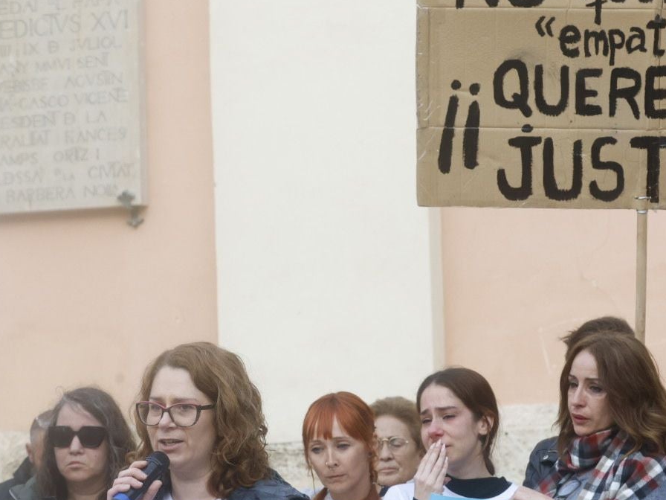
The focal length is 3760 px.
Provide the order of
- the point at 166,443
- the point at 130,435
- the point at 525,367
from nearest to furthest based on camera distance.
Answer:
1. the point at 166,443
2. the point at 130,435
3. the point at 525,367

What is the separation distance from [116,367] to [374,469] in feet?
19.3

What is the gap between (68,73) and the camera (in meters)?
17.4

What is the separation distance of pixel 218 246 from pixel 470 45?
5.71m

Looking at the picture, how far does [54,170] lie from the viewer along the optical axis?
1735cm

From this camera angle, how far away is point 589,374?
387 inches

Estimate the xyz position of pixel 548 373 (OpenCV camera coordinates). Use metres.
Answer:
(0.91, 0.52, 15.87)

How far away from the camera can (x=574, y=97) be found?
1099 cm

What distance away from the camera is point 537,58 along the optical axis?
36.2 feet

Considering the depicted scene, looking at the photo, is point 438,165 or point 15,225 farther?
point 15,225

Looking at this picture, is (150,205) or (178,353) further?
(150,205)

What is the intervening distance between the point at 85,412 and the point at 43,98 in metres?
7.64

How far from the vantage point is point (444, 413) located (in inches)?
396

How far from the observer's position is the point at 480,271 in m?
16.3

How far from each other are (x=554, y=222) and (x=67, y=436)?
639 cm

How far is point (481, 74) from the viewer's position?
435 inches

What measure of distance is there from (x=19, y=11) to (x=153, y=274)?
1448 millimetres

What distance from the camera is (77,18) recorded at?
17414 mm

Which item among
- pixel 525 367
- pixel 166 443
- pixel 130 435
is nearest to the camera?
pixel 166 443

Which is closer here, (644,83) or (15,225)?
(644,83)

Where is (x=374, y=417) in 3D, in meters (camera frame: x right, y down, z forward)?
(0.13, 0.52, 11.66)

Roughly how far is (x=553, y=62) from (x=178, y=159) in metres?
6.31

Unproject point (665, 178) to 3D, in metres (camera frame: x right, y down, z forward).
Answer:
(0.96, -0.21, 10.88)
